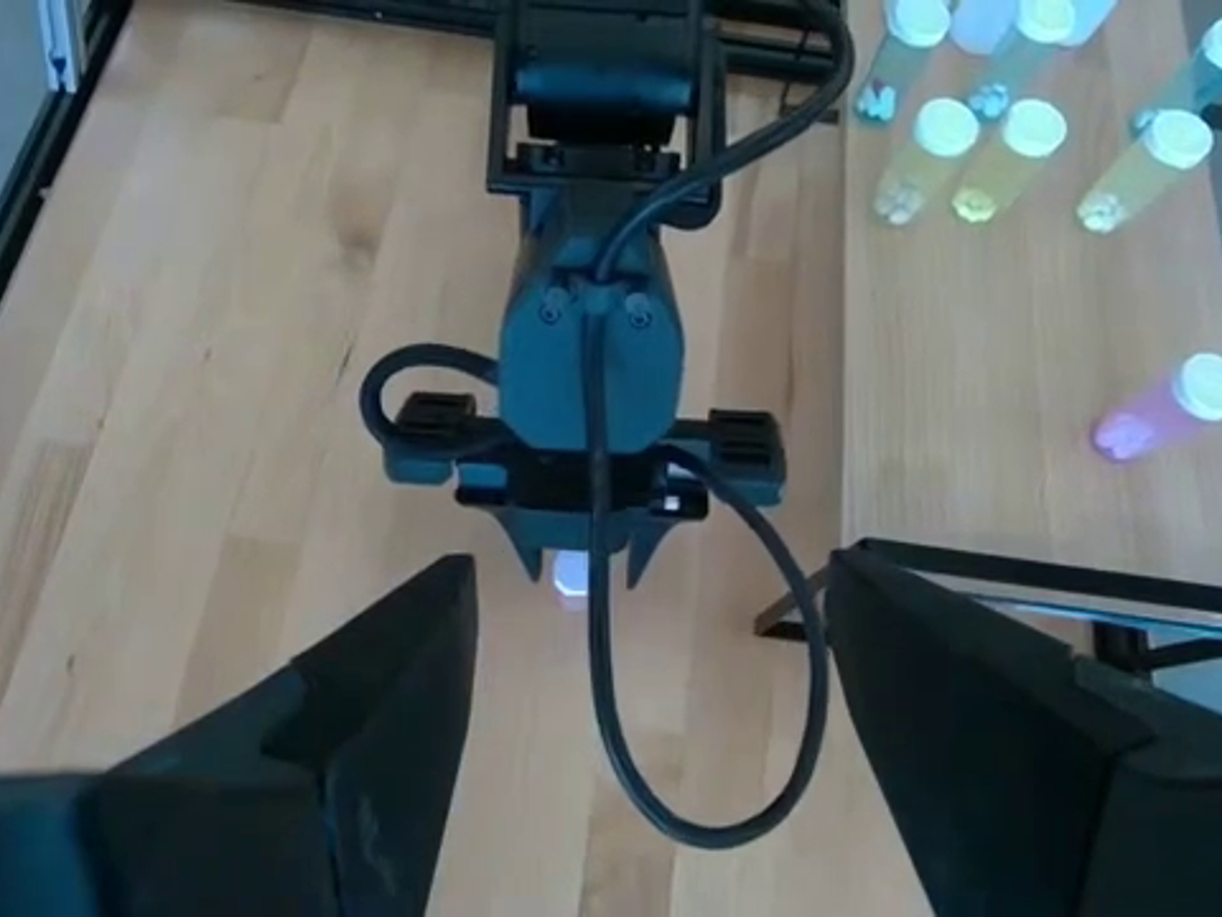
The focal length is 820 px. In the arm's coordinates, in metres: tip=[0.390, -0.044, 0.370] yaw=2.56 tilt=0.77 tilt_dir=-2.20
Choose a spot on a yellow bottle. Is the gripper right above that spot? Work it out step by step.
Yellow bottle: at (1006, 164)
Going straight down, the gripper lands at: (572, 759)
Offset right in the picture ≈ 0.192 m
Offset up in the picture ≈ 0.245 m
Picture right, in the arm's axes = (cos(yaw), sin(yaw)) = (cos(2.56), sin(2.56)) = (-0.836, 0.549)
Picture up, in the arm's axes = (-sin(yaw), cos(yaw)) = (-0.549, -0.836)
Move = offset right × picture right + offset up × picture up = 0.192 × (-0.836, 0.549) + 0.245 × (-0.549, -0.836) = (-0.295, -0.099) m
New position = tip + move = (0.390, -0.044) + (-0.295, -0.099) = (0.095, -0.143) m
Length of the move = √((-0.295)² + (-0.099)²) = 0.311 m
Lined up (within 0.02 m)? 0.311 ≥ 0.02, so no
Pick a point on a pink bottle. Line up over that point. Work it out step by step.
Pink bottle: at (1200, 396)
Going straight down, the gripper lands at: (572, 759)
Offset right in the picture ≈ 0.238 m
Offset up in the picture ≈ 0.121 m
Picture right, in the arm's axes = (cos(yaw), sin(yaw)) = (cos(2.56), sin(2.56)) = (-0.836, 0.549)
Picture up, in the arm's axes = (-sin(yaw), cos(yaw)) = (-0.549, -0.836)
Move = offset right × picture right + offset up × picture up = 0.238 × (-0.836, 0.549) + 0.121 × (-0.549, -0.836) = (-0.265, 0.030) m
New position = tip + move = (0.390, -0.044) + (-0.265, 0.030) = (0.125, -0.014) m
Length of the move = √((-0.265)² + 0.030²) = 0.267 m
Lined up already (within 0.02 m)? 0.267 ≥ 0.02, so no
